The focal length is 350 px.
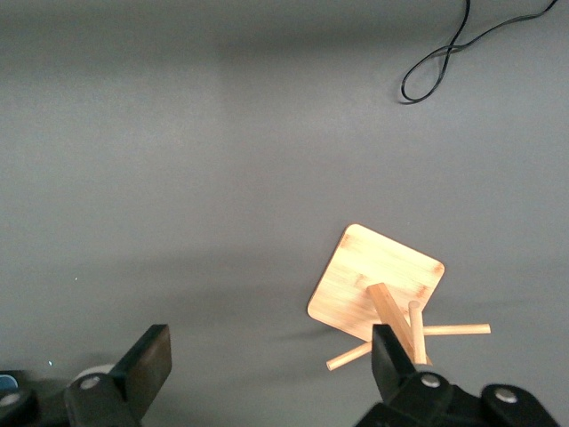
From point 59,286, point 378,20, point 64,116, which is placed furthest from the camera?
point 59,286

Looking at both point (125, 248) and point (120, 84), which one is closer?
point (120, 84)

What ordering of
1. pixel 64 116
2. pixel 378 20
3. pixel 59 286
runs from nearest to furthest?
pixel 378 20
pixel 64 116
pixel 59 286

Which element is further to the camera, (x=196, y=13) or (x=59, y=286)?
(x=59, y=286)

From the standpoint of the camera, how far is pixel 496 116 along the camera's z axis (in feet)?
1.587

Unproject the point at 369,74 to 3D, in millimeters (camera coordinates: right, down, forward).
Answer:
(116, -197, 481)

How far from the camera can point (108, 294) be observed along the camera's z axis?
1.807 feet

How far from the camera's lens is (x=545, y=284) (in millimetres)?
522

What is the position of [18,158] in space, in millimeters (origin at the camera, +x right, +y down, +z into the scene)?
(-409, -85, 519)

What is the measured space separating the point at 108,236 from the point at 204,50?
0.315 meters

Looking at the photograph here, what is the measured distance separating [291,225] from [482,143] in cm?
30.0

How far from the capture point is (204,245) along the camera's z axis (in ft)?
1.743

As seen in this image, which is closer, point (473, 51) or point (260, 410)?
point (473, 51)

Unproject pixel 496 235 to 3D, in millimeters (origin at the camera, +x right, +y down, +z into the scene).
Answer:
(314, 31, 512)

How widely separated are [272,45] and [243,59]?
1.77 inches

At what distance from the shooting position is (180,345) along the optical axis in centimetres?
56.1

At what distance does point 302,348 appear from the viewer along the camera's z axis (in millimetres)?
554

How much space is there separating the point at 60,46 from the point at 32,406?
0.552 m

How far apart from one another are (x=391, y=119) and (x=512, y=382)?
0.464 metres

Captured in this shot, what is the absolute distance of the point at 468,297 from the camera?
0.530 meters

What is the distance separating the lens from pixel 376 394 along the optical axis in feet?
1.851

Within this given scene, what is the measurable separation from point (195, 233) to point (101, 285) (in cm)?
17.8

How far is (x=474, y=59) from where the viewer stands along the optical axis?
1.550 feet
